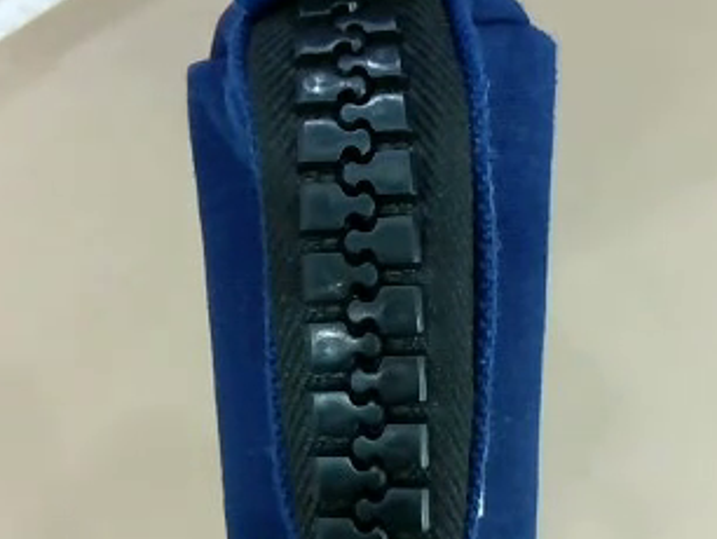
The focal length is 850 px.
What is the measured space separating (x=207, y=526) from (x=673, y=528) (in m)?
0.263

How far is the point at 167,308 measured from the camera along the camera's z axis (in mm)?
402

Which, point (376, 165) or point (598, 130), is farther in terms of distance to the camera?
point (598, 130)

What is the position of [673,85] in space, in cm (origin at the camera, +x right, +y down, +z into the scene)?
(16.1, -9.5, 41.0)

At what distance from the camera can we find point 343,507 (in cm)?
9.7

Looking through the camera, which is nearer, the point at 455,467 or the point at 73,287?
the point at 455,467

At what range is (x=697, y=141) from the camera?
1.366 feet

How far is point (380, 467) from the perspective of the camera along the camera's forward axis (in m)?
0.096

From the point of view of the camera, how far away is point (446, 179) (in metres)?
0.099

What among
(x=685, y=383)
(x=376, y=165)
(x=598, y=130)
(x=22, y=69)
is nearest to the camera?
(x=376, y=165)

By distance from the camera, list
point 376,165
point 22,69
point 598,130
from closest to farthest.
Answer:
point 376,165
point 22,69
point 598,130

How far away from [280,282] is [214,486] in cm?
34.4

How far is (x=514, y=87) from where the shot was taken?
0.148 metres

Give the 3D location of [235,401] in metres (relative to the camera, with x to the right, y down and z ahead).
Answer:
(-0.021, 0.023, 0.145)

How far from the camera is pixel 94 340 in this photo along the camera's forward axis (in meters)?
0.400

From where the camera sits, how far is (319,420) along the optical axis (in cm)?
9.6

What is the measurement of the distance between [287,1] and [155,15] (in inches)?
11.72

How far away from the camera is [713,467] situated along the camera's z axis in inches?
17.72

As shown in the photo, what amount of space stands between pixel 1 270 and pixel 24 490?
0.378 feet

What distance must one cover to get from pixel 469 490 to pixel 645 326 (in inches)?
13.85

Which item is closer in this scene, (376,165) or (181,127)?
(376,165)

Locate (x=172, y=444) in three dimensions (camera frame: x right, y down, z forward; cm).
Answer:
(-9.3, 8.7, 41.3)

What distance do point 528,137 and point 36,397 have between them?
32.8 centimetres
